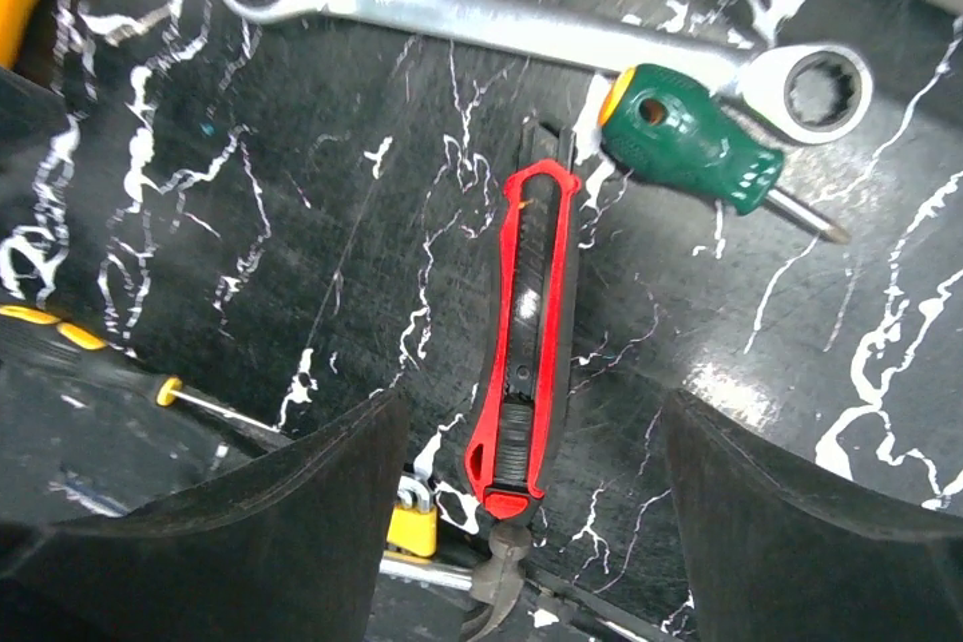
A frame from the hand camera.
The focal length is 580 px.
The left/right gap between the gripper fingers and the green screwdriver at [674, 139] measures 4.4 centimeters right.
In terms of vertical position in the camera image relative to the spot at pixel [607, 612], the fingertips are further up.
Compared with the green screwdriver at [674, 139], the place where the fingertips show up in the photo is lower.
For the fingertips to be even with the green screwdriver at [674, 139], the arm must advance 7.7 centimeters.
